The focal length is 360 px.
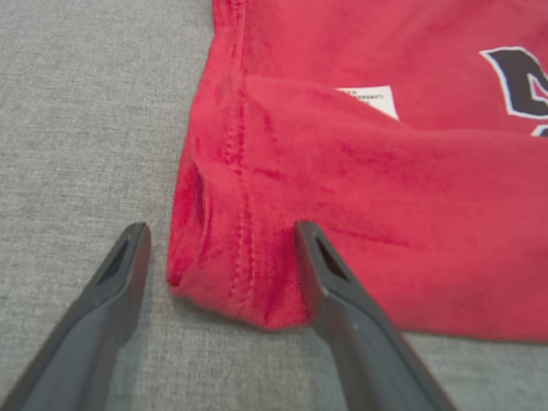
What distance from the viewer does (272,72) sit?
16.1 cm

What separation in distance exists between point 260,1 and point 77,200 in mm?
132

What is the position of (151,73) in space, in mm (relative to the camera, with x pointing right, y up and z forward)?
(-54, 58, 153)

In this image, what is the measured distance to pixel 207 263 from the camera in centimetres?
9.5

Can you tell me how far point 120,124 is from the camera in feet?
0.434

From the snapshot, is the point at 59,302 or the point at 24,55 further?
the point at 24,55

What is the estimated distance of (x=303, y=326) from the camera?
10.4 cm

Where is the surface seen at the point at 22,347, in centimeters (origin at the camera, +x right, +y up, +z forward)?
(-6.6, -3.8, 8.7)

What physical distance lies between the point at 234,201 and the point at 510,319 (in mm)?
90

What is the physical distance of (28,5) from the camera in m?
0.178

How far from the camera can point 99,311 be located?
70mm

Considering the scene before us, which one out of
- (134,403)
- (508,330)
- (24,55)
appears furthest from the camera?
(24,55)

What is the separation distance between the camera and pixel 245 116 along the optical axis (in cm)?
11.9

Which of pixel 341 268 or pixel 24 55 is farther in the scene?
pixel 24 55

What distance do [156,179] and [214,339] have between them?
0.057 m

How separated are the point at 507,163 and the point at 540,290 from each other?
0.152 ft

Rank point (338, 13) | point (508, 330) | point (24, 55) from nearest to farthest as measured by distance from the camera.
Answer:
1. point (508, 330)
2. point (24, 55)
3. point (338, 13)

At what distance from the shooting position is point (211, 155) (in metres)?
0.114

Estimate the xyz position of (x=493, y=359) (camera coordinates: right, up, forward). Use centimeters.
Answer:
(6.3, -4.4, 10.9)

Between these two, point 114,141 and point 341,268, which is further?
point 114,141

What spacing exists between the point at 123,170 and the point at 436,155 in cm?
10.9

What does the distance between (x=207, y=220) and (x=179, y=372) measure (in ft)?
0.133

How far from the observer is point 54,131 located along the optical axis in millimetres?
126
